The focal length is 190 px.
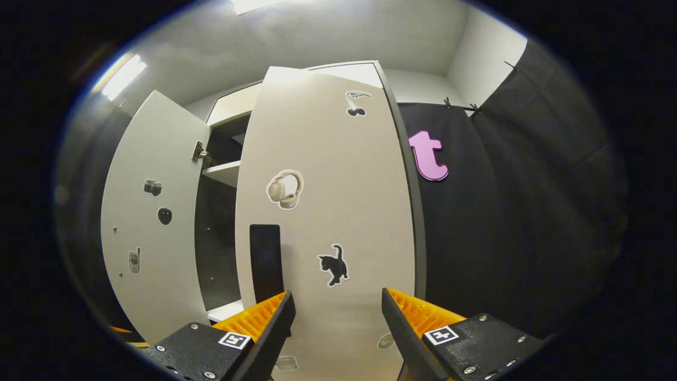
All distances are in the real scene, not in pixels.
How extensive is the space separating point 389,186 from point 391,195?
16 mm

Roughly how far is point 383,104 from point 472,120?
795mm

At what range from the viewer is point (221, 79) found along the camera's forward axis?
121.2 centimetres

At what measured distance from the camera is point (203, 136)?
1.226 feet

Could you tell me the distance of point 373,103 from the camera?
0.307m

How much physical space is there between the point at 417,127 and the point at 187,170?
2.802ft

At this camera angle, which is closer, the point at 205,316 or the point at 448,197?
the point at 205,316

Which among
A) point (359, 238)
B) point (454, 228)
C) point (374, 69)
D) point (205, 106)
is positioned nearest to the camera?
point (359, 238)

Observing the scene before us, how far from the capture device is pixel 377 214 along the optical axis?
24.5 centimetres

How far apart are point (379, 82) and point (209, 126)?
1.443 feet

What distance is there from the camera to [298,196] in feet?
0.792

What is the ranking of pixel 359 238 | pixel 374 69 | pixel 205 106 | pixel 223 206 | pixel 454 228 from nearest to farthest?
pixel 359 238
pixel 374 69
pixel 223 206
pixel 454 228
pixel 205 106

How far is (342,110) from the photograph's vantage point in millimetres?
291

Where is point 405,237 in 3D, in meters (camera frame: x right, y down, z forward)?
(0.091, 0.071, 0.236)

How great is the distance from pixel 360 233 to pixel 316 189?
86mm

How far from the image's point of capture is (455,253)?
566mm

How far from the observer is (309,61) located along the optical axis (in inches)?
51.47

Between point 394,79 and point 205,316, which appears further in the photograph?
point 394,79

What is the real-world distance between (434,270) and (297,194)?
604 mm

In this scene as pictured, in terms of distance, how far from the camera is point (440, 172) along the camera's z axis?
0.667m

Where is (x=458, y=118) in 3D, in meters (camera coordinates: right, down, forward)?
(0.601, -0.420, 0.743)

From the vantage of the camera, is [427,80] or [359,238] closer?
[359,238]

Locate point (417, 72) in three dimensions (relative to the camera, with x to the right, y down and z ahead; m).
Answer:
(0.789, -1.353, 1.413)
